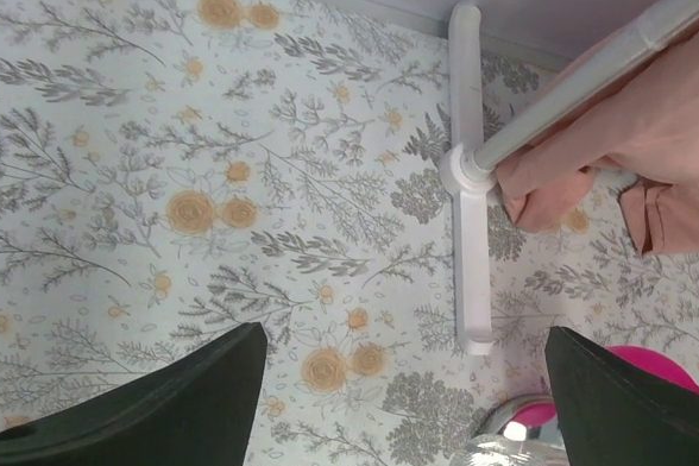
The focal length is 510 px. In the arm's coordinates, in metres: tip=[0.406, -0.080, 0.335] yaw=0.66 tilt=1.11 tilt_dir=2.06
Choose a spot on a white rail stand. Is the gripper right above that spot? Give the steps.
White rail stand: at (470, 181)
Going straight down, the gripper lands at: (292, 364)
Offset right in the image ≈ 0.161 m
Offset up in the image ≈ 0.179 m
Image right, in the arm's axes = (cos(yaw), sin(yaw)) = (cos(0.66), sin(0.66)) = (0.790, 0.613)
Image up, in the arm's axes = (-sin(yaw), cos(yaw)) = (-0.613, 0.790)
Move = offset right × image right + offset up × image up = 0.161 × (0.790, 0.613) + 0.179 × (-0.613, 0.790) = (0.017, 0.240) m
New position = tip + move = (0.406, -0.080) + (0.017, 0.240) = (0.423, 0.160) m
Distance to move = √(0.017² + 0.240²) = 0.241 m
Lined up (within 0.02 m)? 0.241 ≥ 0.02, so no
